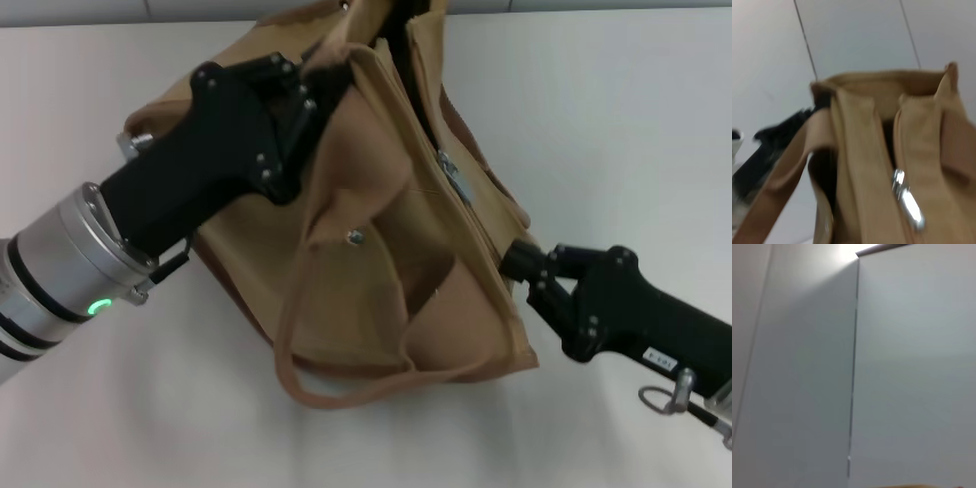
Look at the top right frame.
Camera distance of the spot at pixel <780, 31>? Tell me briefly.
Roughly 1.028 meters from the viewpoint.

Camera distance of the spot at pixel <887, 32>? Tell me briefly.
Roughly 0.786 meters from the viewpoint.

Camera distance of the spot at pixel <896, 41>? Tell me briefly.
Roughly 0.768 meters from the viewpoint.

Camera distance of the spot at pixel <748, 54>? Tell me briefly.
Roughly 0.954 meters from the viewpoint.

